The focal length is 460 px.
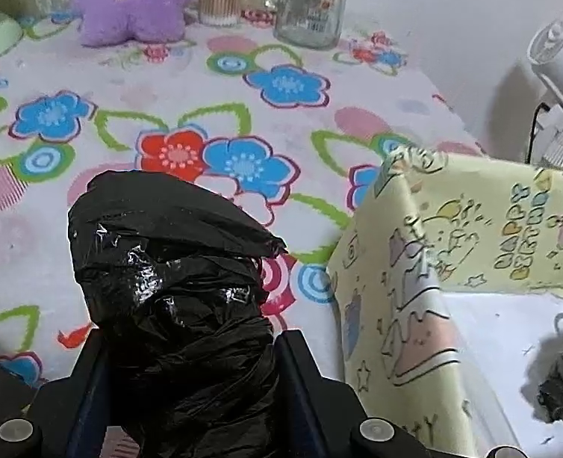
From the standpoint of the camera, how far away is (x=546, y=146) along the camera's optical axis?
2.177 ft

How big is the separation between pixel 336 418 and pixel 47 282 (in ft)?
0.68

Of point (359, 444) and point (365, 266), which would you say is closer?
point (359, 444)

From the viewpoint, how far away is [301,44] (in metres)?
0.50

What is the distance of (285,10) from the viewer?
0.49 metres

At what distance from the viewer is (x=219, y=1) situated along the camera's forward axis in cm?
51.0

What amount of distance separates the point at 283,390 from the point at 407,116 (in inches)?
14.64

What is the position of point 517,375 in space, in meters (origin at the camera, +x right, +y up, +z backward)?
(0.138, -0.081, -0.229)

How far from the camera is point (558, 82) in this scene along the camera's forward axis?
58.1 cm

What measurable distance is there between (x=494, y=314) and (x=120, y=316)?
0.23m

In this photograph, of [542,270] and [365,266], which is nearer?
[365,266]

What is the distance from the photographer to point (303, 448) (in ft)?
0.28

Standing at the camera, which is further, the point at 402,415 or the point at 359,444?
the point at 402,415

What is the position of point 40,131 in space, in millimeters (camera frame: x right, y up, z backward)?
(-194, 81, -333)

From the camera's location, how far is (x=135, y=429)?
0.326ft

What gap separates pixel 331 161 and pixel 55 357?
0.24m

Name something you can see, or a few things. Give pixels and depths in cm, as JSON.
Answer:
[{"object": "yellow-green patterned box", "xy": [535, 238], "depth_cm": 22.8}, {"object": "black plastic bag roll", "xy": [192, 373], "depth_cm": 9.8}]

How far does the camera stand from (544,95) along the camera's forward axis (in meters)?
0.78
